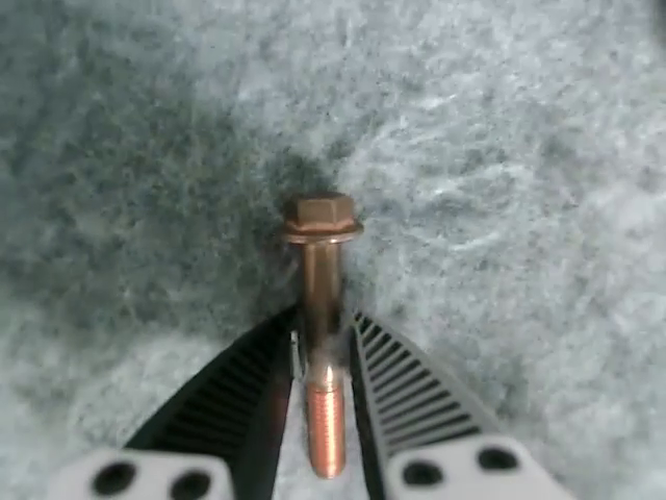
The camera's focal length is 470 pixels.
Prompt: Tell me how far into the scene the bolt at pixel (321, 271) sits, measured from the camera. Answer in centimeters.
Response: It's 10.6 centimeters away.

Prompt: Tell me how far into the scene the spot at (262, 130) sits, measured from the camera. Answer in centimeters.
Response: It's 10.3 centimeters away.

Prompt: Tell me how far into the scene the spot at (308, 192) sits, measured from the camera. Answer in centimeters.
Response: It's 10.7 centimeters away.

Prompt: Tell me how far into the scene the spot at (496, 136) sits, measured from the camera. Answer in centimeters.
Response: It's 11.2 centimeters away.

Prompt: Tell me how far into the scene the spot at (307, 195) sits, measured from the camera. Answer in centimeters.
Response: It's 10.5 centimeters away.

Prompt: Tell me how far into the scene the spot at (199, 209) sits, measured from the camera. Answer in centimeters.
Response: It's 10.4 centimeters away.

